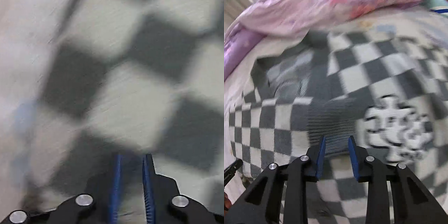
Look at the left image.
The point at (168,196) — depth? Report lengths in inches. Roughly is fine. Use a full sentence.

The point at (168,196) has a depth from the camera of 3 inches.

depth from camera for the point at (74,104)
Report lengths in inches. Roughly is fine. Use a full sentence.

The estimated depth of the point at (74,104) from the camera is 5 inches.

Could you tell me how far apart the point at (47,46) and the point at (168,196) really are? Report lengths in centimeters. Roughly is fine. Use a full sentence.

Measured in 3D, the distance from the point at (47,46) to the point at (168,196) is 13 centimeters.

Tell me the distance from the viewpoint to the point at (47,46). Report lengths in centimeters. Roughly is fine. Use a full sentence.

The point at (47,46) lies at roughly 15 centimeters from the camera.

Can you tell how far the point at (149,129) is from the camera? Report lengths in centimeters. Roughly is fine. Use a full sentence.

The point at (149,129) sits 13 centimeters from the camera.

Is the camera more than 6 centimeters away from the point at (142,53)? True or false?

True.

